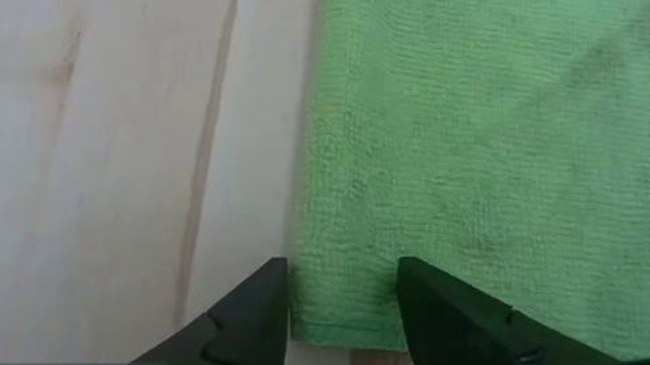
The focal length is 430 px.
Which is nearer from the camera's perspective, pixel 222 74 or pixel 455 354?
pixel 455 354

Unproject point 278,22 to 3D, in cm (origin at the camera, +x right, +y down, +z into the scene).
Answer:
(-1.4, -4.8, 13.1)

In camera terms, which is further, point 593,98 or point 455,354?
point 593,98

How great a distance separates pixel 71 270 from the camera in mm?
107

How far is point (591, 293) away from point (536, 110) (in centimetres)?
5.2

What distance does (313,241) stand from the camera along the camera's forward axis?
112 mm

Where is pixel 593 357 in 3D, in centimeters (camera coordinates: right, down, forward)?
(3.7, 2.5, 6.2)

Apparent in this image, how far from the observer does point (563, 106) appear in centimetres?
13.0

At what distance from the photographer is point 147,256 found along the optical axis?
11.0cm

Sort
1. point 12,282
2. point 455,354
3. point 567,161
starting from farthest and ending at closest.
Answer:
point 567,161 → point 12,282 → point 455,354

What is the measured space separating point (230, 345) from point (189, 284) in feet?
0.174

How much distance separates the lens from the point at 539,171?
12.4 centimetres

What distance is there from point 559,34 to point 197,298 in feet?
0.428

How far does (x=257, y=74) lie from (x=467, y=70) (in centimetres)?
6.1

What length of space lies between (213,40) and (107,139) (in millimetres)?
42

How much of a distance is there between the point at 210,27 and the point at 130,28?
2.4 centimetres

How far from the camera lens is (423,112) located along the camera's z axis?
12.5 cm

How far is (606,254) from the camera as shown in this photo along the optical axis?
0.393 feet

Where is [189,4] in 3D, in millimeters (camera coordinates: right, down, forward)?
(-41, -53, 130)

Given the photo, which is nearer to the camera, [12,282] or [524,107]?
[12,282]

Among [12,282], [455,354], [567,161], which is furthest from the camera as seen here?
[567,161]

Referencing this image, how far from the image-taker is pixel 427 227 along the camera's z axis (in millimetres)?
117

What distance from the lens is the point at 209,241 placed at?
11.3 centimetres
